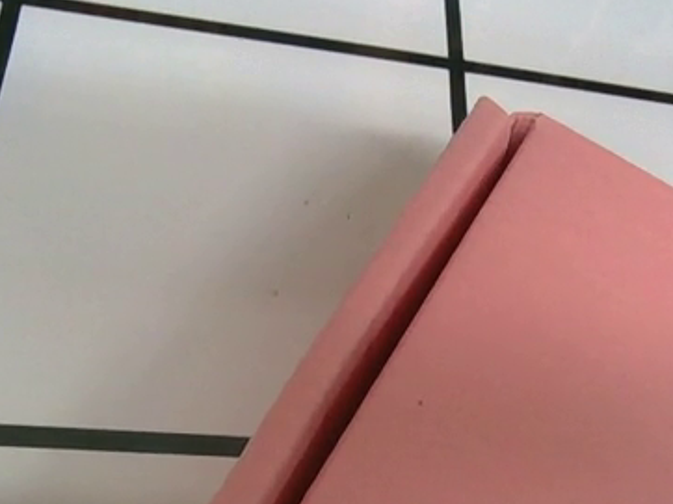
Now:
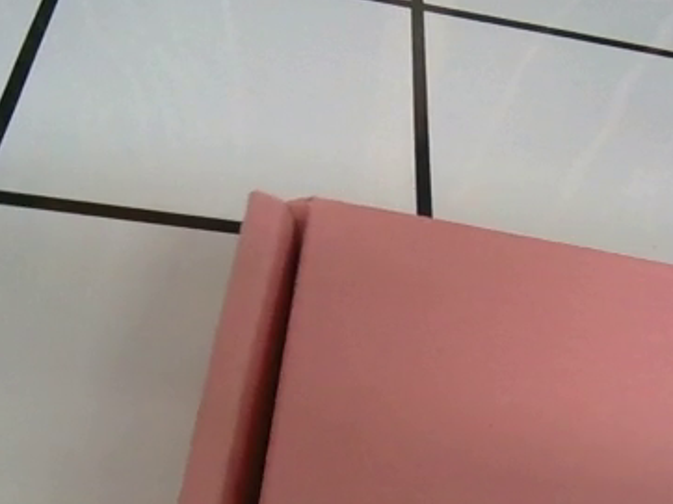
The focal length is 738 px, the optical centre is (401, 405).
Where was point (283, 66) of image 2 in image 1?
out of view
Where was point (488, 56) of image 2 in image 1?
out of view
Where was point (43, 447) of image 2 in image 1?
[106, 256]
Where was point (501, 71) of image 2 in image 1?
out of view
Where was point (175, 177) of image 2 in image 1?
[204, 9]
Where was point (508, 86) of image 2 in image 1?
out of view
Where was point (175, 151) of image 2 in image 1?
out of view
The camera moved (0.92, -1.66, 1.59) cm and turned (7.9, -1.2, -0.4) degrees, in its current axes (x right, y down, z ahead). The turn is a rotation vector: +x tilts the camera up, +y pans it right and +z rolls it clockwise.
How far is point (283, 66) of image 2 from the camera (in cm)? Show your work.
In image 1: out of view, so can't triangulate
Estimated depth ≈ 19.0 cm
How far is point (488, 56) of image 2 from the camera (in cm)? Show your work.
In image 1: out of view, so can't triangulate
Estimated depth ≈ 20.8 cm
